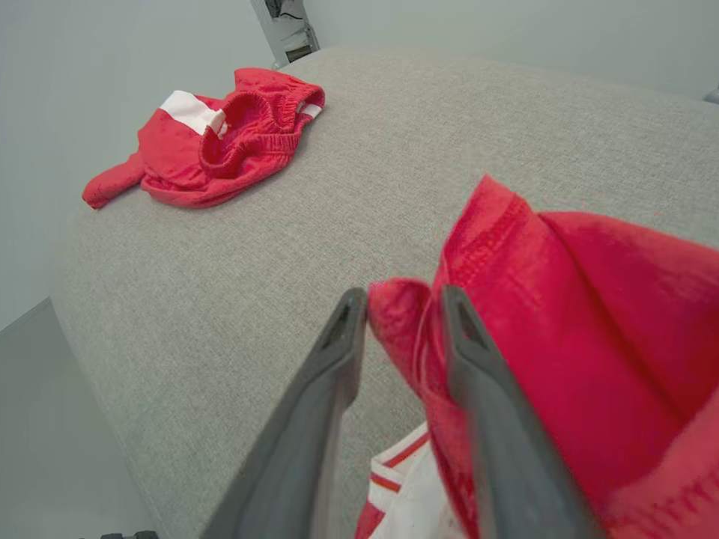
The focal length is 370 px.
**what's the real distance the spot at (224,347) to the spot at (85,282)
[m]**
0.207m.

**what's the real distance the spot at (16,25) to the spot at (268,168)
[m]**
0.608m.

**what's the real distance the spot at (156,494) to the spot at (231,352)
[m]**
0.093m.

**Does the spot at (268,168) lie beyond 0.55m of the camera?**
Nope.

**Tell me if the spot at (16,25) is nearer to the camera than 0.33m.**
Nope.

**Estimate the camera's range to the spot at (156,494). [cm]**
22.9cm.

